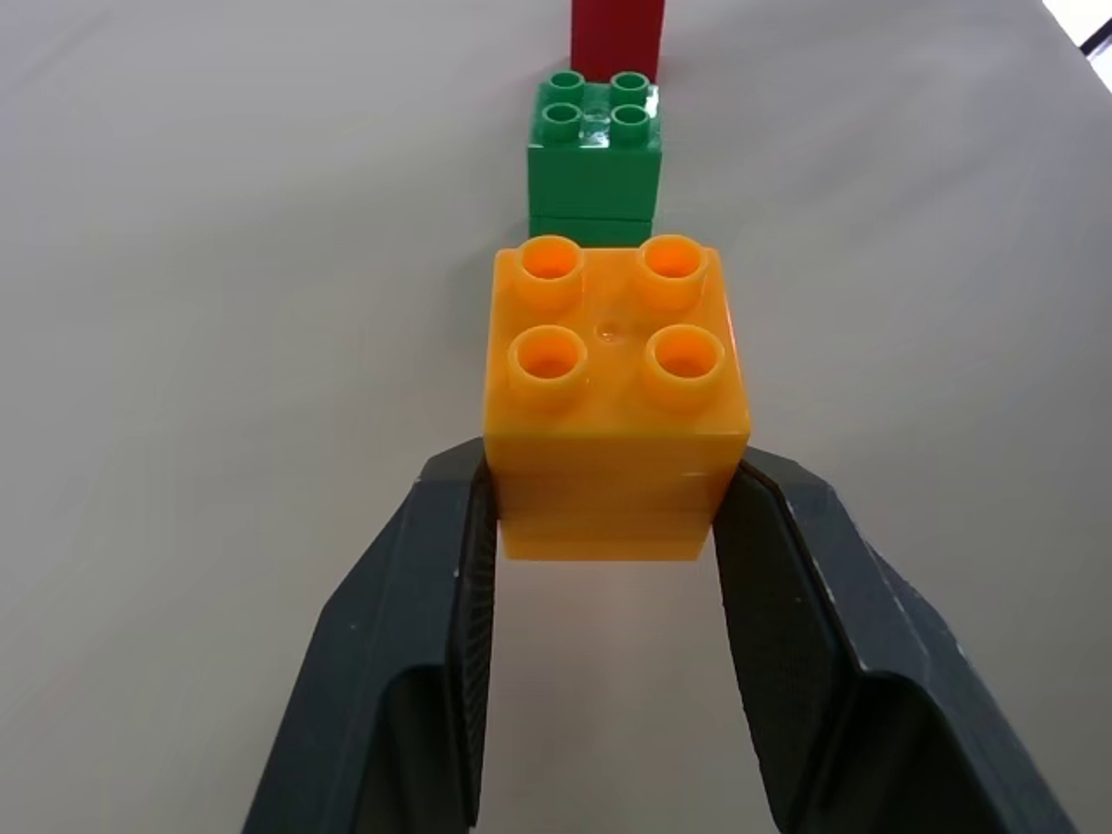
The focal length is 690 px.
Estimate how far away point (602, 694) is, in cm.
8.4
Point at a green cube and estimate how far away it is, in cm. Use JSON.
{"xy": [596, 155], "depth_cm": 17.1}
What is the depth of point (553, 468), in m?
0.088
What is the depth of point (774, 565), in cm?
7.5
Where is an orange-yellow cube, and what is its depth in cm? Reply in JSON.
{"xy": [614, 398], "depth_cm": 8.5}
